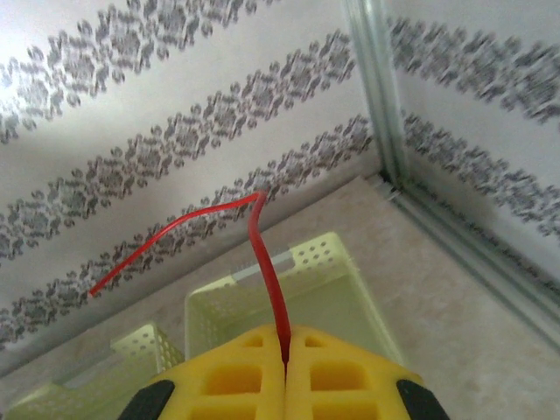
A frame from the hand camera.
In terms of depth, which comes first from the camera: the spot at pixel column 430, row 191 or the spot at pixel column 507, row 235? the spot at pixel column 507, row 235
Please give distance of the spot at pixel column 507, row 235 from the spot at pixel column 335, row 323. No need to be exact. 242mm
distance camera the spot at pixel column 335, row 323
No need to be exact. 420mm
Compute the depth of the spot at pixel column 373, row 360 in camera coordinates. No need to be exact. 71mm
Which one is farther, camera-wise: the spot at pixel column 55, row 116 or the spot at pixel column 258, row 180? the spot at pixel column 258, row 180
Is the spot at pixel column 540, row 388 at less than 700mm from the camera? yes
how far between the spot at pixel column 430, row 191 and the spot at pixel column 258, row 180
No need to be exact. 276mm
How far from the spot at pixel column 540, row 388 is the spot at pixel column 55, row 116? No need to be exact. 584mm
